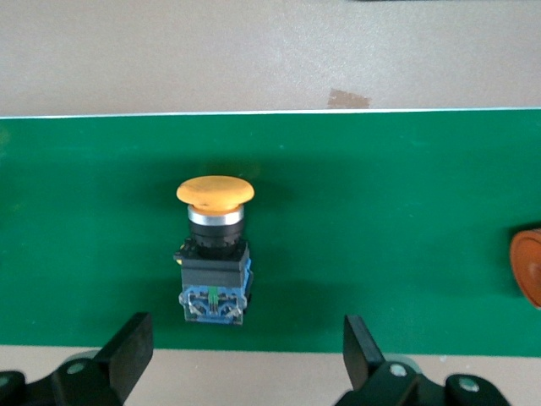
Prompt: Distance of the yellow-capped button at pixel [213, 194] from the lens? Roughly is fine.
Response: 16 cm.

